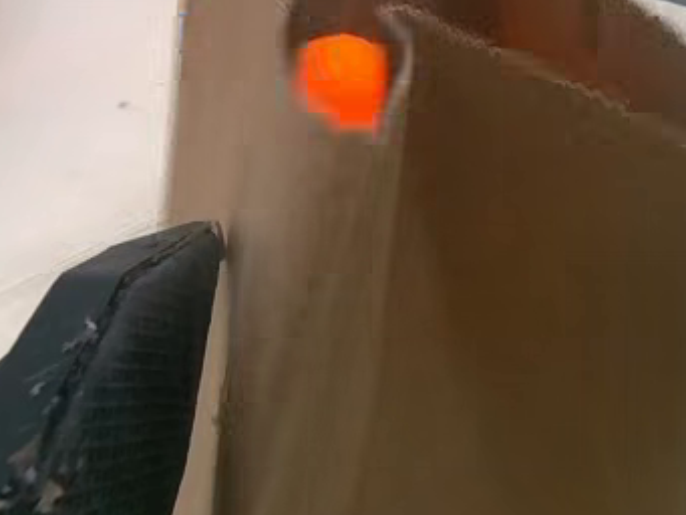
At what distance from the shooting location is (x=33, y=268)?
0.940 ft

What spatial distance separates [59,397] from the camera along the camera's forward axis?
65 millimetres

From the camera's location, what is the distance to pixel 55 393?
65 millimetres

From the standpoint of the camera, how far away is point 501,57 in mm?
68

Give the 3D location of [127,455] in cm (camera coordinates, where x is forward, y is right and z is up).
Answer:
(7.2, -1.8, -1.7)

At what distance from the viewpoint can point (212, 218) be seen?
4.58 inches

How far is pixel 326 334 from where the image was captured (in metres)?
0.081

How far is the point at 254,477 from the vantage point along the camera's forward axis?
0.093 meters

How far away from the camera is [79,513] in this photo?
0.213 ft

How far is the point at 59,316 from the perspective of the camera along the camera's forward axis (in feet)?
0.240
